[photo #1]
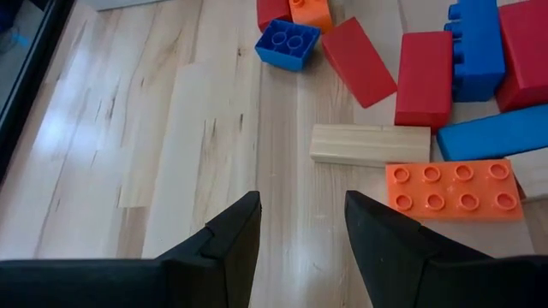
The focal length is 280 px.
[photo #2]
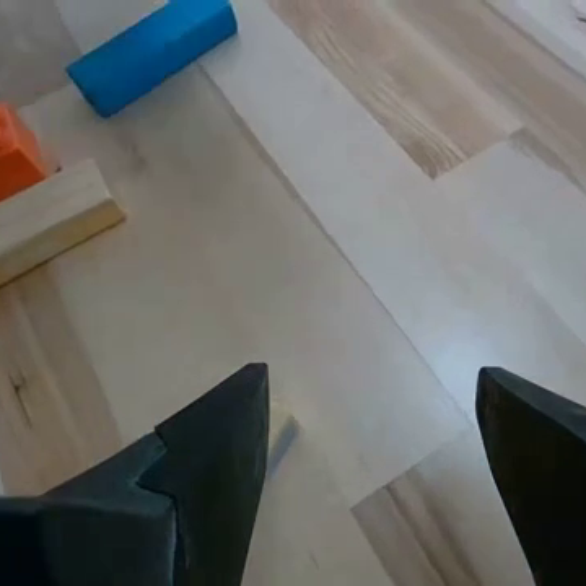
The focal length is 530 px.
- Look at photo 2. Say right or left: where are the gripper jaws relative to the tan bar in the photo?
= right
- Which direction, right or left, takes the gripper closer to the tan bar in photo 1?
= right
